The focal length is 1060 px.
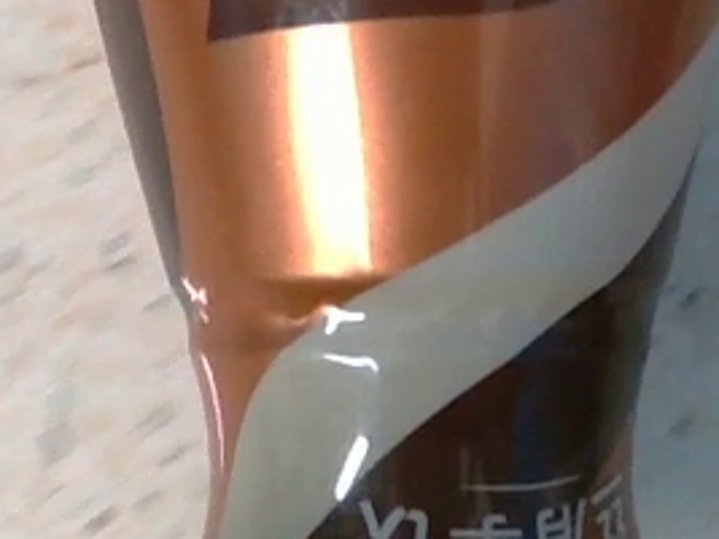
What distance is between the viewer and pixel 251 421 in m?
0.072

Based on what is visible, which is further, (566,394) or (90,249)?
(90,249)

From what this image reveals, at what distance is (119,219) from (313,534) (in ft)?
0.233

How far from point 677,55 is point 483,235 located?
1.8cm

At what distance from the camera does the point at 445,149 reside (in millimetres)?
65

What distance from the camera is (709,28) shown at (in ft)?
0.229

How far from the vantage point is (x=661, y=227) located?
71 millimetres

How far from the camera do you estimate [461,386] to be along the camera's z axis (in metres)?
0.067

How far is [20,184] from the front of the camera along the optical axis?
0.429 ft

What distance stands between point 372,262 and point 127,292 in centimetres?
7.1

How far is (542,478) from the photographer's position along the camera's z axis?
69mm

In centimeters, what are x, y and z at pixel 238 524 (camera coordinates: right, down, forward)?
(-0.8, 1.7, 7.3)

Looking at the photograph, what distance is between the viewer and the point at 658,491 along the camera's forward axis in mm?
132

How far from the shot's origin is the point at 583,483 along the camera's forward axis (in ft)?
0.232

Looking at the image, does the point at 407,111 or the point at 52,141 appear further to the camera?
the point at 52,141

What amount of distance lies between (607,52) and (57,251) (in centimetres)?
8.5

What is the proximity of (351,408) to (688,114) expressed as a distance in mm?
30

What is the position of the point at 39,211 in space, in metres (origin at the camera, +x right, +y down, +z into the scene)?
(-0.039, -0.007, 0.131)

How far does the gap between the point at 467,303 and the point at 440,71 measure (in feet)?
0.047

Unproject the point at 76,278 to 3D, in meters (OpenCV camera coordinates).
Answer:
(-0.034, 0.001, 0.131)
